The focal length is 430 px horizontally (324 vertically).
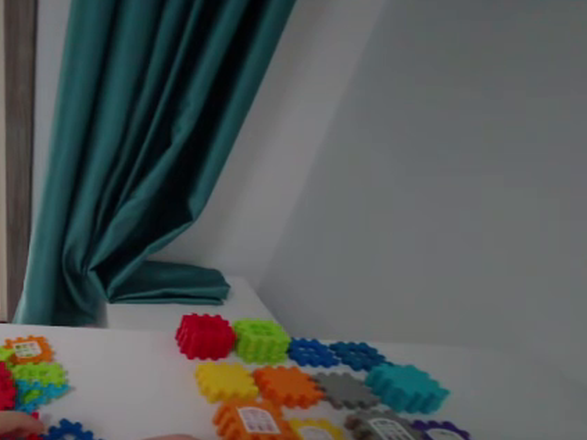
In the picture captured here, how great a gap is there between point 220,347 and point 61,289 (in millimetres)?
684

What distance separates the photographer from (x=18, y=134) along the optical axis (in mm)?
853

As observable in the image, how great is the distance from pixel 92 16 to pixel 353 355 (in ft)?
2.507

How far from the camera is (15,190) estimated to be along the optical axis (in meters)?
0.913

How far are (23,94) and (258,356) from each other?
31.85 inches

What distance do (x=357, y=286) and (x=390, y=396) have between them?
0.848 metres

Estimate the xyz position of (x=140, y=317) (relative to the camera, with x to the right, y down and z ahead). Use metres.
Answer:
(-0.306, 0.292, 0.949)

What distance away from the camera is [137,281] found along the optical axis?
107.4 cm

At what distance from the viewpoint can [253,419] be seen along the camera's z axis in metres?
0.408

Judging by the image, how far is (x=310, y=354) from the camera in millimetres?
594

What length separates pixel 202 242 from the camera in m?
1.231

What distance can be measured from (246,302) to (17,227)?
661mm

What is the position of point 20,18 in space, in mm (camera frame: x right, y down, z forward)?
(-475, -528, 735)

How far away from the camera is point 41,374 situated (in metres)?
0.391

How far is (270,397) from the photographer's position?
18.53 inches

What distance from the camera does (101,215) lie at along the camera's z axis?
0.919 metres

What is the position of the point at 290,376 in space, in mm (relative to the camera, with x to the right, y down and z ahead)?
(0, 220, 511)
